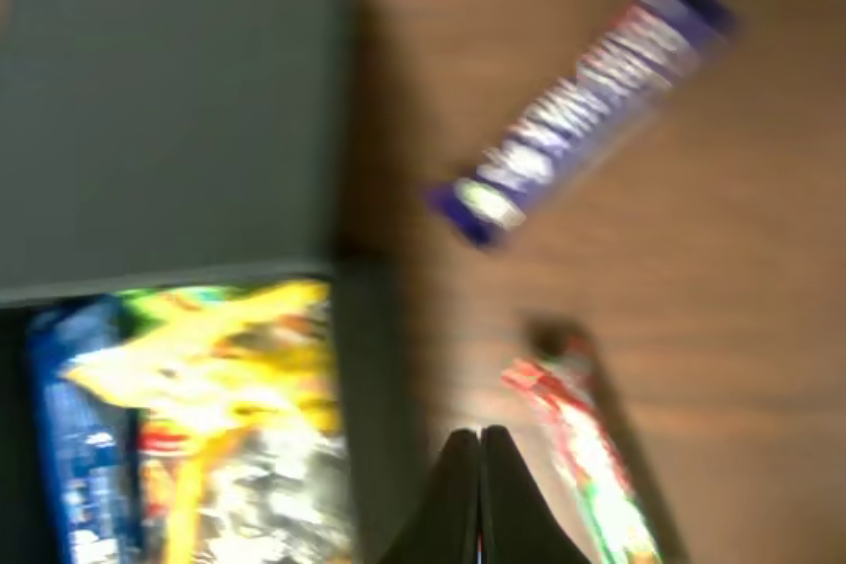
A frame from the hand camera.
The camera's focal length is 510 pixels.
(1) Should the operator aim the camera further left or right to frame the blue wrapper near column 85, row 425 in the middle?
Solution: left
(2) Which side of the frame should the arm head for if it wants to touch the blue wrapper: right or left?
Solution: left
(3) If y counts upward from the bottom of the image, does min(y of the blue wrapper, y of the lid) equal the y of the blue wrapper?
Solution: yes
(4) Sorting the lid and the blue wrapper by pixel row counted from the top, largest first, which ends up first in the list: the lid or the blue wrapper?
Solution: the blue wrapper
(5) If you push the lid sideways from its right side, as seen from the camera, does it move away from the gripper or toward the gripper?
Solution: away from the gripper
